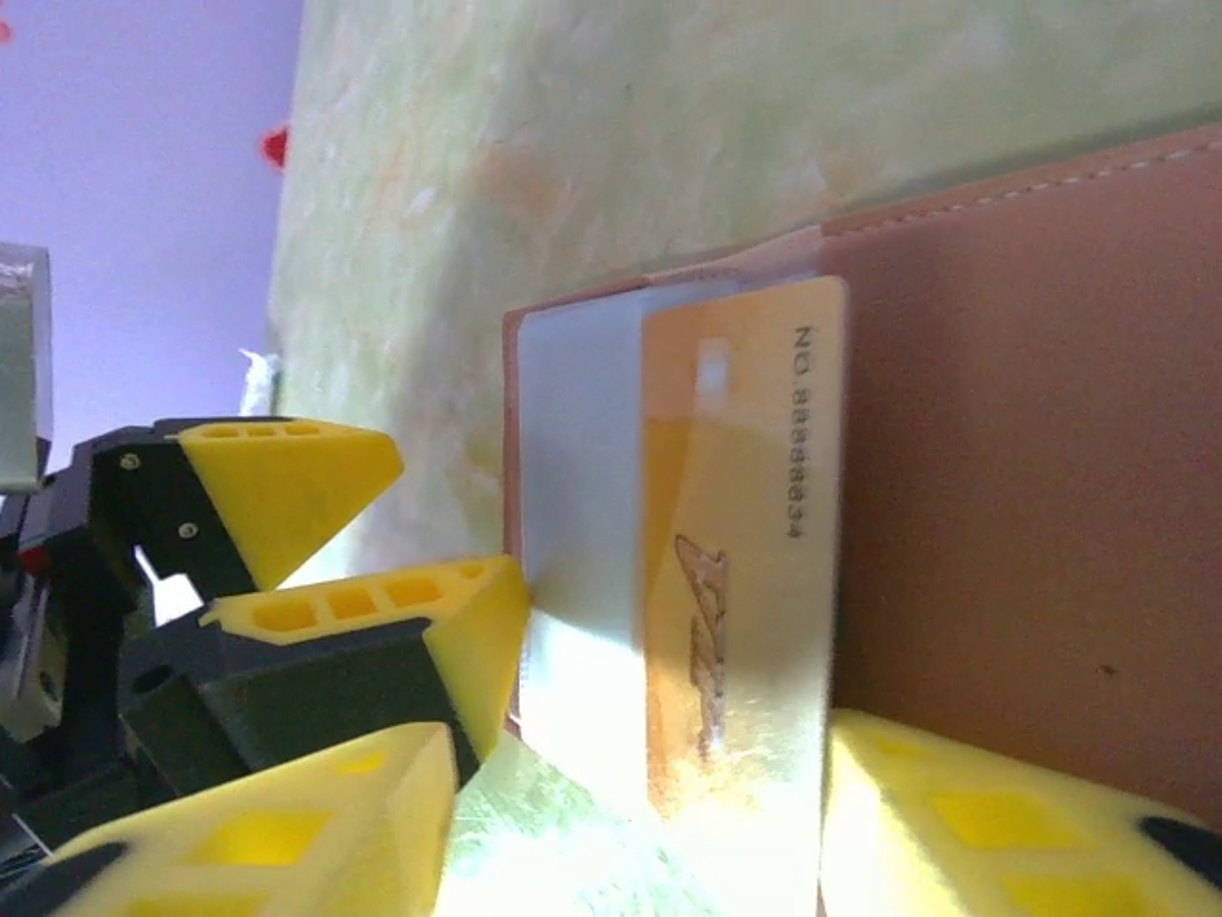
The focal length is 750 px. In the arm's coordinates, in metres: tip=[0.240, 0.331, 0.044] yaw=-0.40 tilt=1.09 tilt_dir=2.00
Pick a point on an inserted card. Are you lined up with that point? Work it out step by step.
Inserted card: at (745, 537)
Where the gripper would land if lowered straight down: (724, 737)
Gap right in the picture ≈ 0.011 m
Gap up in the picture ≈ 0.026 m
Picture right, in the arm's axes = (cos(yaw), sin(yaw)) = (cos(-0.40), sin(-0.40)) = (0.921, -0.389)
Picture up, in the arm's axes = (-sin(yaw), cos(yaw)) = (0.389, 0.921)
Move = gap right * picture right + gap up * picture up = 0.011 * (0.921, -0.389) + 0.026 * (0.389, 0.921) = (0.020, 0.020) m
New position = tip + move = (0.240, 0.331) + (0.020, 0.020) = (0.260, 0.351) m
Length of the move = sqrt(0.020^2 + 0.020^2) = 0.028 m
Lined up (within 0.02 m)? 0.028 >= 0.02, so no
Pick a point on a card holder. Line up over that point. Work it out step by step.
Card holder: at (1032, 440)
Where the gripper would land if lowered straight down: (724, 737)
Gap right in the picture ≈ 0.039 m
Gap up in the picture ≈ 0.035 m
Picture right, in the arm's axes = (cos(yaw), sin(yaw)) = (cos(-0.40), sin(-0.40)) = (0.921, -0.389)
Picture up, in the arm's axes = (-sin(yaw), cos(yaw)) = (0.389, 0.921)
Move = gap right * picture right + gap up * picture up = 0.039 * (0.921, -0.389) + 0.035 * (0.389, 0.921) = (0.050, 0.017) m
New position = tip + move = (0.240, 0.331) + (0.050, 0.017) = (0.290, 0.348) m
Length of the move = sqrt(0.050^2 + 0.017^2) = 0.053 m
Already lined up (within 0.02 m)? 0.053 >= 0.02, so no
